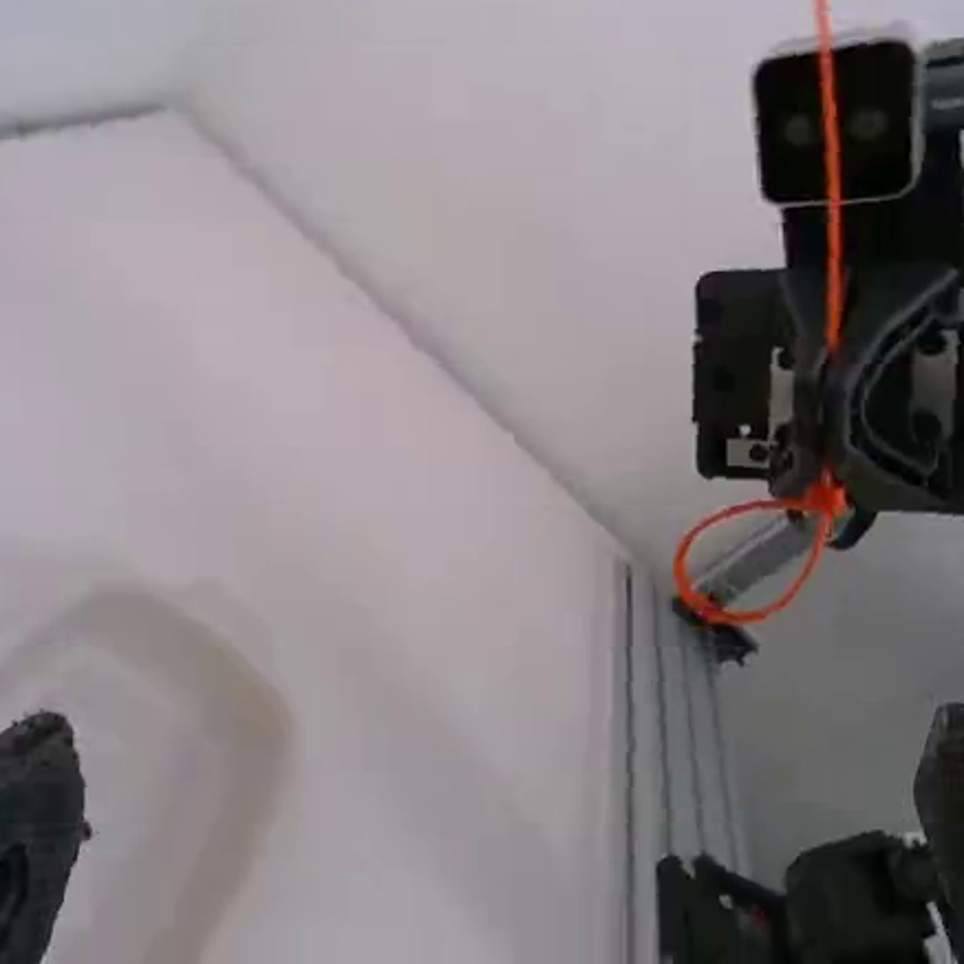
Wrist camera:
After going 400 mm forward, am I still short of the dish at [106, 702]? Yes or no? No
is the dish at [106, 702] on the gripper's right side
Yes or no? No
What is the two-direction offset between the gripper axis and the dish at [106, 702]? Left: 185 mm; down: 215 mm
